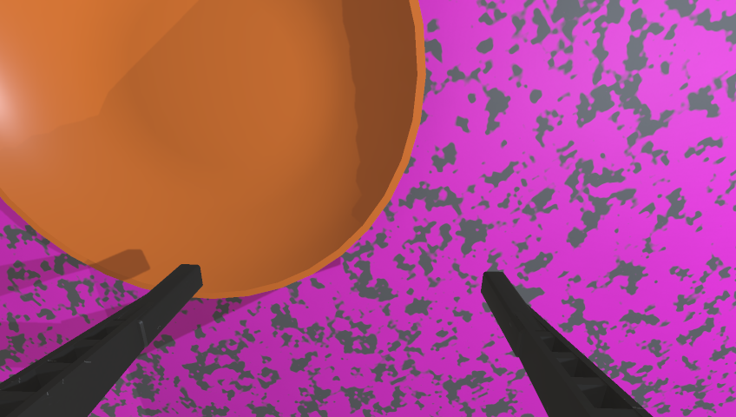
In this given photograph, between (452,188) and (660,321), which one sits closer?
(452,188)

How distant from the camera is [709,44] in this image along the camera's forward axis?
0.147 meters

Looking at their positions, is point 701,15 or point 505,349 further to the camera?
point 505,349

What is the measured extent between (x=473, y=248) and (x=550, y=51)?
0.325ft

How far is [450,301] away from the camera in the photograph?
0.192 m

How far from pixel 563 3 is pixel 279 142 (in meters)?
0.138

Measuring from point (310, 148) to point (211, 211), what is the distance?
0.194 ft

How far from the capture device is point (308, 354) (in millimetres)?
206

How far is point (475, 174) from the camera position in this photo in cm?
16.8

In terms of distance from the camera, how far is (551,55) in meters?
0.150

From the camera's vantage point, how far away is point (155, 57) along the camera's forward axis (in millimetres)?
152

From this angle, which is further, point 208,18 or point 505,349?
point 505,349

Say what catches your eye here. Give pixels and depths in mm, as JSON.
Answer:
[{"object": "bowl", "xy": [207, 131], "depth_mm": 161}]

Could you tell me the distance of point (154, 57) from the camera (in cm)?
15.2

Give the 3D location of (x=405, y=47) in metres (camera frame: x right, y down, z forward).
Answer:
(0.014, -0.058, 0.122)

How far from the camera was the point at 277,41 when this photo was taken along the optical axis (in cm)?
14.8

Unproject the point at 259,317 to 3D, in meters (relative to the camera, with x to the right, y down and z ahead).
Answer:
(-0.063, 0.064, 0.199)

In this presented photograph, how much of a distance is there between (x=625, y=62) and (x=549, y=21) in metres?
0.040
